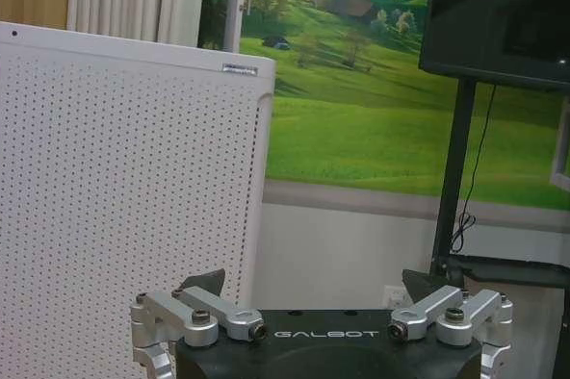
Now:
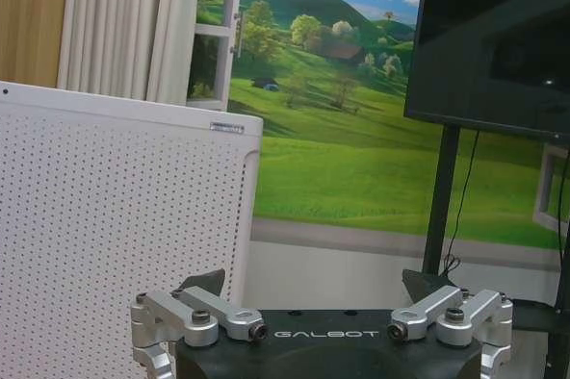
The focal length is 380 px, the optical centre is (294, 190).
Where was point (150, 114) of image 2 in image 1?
[161, 56]
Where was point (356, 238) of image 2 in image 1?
[369, 200]
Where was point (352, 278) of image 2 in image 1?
[365, 241]
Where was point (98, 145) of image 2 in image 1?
[109, 88]
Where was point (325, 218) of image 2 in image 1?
[338, 180]
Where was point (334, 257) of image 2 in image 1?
[347, 219]
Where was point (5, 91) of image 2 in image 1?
[14, 33]
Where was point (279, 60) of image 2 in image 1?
[289, 17]
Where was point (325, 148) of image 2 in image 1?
[337, 108]
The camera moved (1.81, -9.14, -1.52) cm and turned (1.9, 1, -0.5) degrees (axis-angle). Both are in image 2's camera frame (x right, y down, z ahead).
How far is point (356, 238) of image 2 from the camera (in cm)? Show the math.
Match in image 1: (369, 200)
Lens distortion: small
Without the rotation = (369, 200) rotated by (-1.9, -1, 0.5) degrees = (362, 213)
Shift in y = 213 - 238 = -25 px
Pixels from centre = 213 - 190 = 23 px
Depth = (focal length * move down - pixels from centre * move ahead) / shift = (380 * (-9.14) - 23 * (-1.52)) / (-25) = (-3473.2 - (-34.96)) / (-25) = -3438.24 / (-25) = 137.5 cm
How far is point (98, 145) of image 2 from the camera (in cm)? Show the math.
Match in image 1: (109, 88)
Lens distortion: small
Without the rotation = (109, 88) rotated by (-1.9, -1, 0.5) degrees = (103, 99)
Shift in y = 99 - 145 = -46 px
Pixels from centre = 99 - 190 = -91 px
Depth = (focal length * move down - pixels from centre * move ahead) / shift = (380 * (-9.14) - (-91) * (-1.52)) / (-46) = (-3473.2 - 138.32) / (-46) = -3611.52 / (-46) = 78.5 cm
